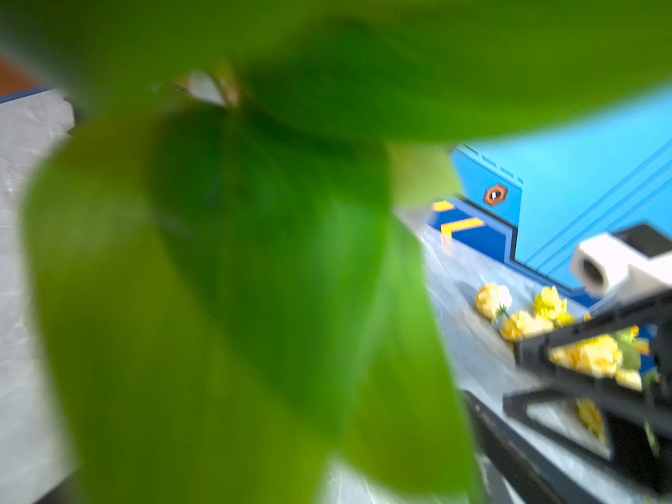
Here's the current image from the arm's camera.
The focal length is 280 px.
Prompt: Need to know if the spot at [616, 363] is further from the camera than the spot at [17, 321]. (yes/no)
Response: yes

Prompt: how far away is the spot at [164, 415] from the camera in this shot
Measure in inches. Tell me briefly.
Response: 3.1 inches.

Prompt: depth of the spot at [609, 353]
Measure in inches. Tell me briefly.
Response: 16.0 inches, roughly.

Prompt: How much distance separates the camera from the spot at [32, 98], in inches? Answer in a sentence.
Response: That's 11.9 inches.

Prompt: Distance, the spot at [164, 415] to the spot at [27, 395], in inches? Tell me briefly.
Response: roughly 6.0 inches

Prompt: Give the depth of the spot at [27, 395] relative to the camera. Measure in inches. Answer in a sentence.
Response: It's about 6.0 inches away.

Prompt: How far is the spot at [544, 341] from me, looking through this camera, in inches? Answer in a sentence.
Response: It's roughly 6.2 inches from the lens.

